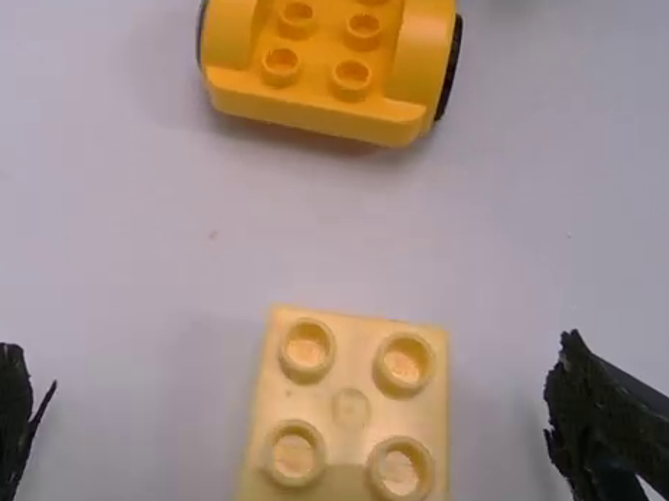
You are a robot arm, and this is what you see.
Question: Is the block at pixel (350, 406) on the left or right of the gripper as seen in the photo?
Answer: Right.

